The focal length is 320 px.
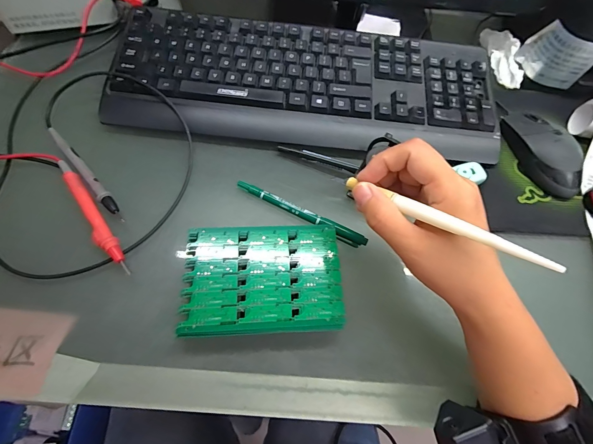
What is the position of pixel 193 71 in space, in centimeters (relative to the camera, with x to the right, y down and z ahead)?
(-11.3, -16.5, 34.5)

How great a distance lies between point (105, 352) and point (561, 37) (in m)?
0.574

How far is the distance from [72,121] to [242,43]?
0.666 feet

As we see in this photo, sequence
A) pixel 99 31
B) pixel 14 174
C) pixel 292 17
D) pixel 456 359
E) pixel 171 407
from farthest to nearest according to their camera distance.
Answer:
pixel 292 17 → pixel 99 31 → pixel 14 174 → pixel 456 359 → pixel 171 407

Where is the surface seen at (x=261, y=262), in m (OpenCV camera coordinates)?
(-0.030, 0.035, 0.268)

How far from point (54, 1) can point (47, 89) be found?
110mm

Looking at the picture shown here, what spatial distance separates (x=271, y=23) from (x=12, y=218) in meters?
0.345

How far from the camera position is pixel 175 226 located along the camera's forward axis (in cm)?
30.4

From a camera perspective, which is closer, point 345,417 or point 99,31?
point 345,417

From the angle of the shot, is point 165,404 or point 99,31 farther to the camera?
point 99,31

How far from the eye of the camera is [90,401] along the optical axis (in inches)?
9.41

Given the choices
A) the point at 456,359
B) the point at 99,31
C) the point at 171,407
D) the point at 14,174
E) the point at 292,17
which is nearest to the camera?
the point at 171,407

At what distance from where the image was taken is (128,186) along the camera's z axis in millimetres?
311

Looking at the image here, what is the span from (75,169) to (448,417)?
0.377 m

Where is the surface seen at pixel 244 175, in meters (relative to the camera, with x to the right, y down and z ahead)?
(-0.054, -0.049, 0.329)

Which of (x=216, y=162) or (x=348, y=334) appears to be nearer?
(x=348, y=334)

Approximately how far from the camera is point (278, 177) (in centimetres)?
33.4

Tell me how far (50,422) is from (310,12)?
1.080m

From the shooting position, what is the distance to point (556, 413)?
19.7cm

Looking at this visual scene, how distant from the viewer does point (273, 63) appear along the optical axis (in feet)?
1.165

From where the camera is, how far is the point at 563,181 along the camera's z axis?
1.099 feet

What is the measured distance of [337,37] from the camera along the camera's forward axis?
0.375 metres

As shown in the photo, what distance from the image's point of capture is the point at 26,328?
25.8cm
